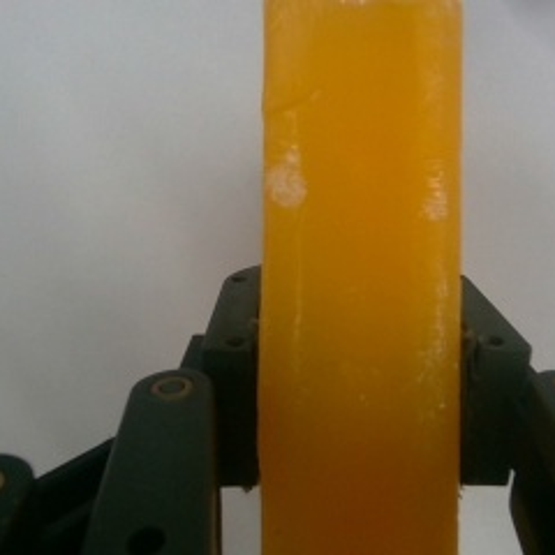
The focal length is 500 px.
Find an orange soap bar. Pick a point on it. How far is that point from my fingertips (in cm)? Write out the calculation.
Where the fingertips would meet: at (339, 306), depth ≈ 11.2 cm
Orange soap bar: at (359, 301), depth ≈ 7.4 cm
Forward = object depth − fingertip depth = 7.4 − 11.2 = -3.8 cm
Right of the fingertips ≈ 0.0 cm
Down from the fingertips ≈ -0.3 cm
Straight-line distance = √(forward² + right² + down²) = √((-3.8)² + 0.0² + (-0.3)²) = 3.8 cm
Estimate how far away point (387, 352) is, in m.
0.074
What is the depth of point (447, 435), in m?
0.075
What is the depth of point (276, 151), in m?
0.076
